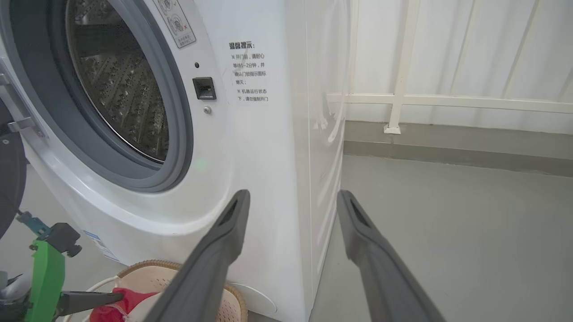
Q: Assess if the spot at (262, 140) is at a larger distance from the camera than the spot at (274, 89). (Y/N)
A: Y
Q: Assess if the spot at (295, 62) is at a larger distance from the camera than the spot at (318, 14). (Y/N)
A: N
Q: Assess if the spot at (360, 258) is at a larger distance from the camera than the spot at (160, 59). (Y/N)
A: N
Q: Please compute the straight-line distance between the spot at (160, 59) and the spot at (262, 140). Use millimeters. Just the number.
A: 142
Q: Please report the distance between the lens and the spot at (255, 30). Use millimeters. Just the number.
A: 170
